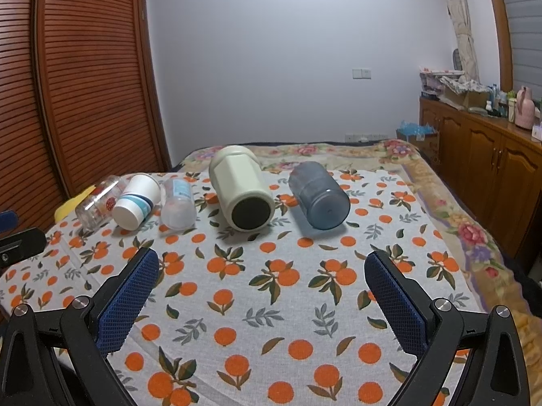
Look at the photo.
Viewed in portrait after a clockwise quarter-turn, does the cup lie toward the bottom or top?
top
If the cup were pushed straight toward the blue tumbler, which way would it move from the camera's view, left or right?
right
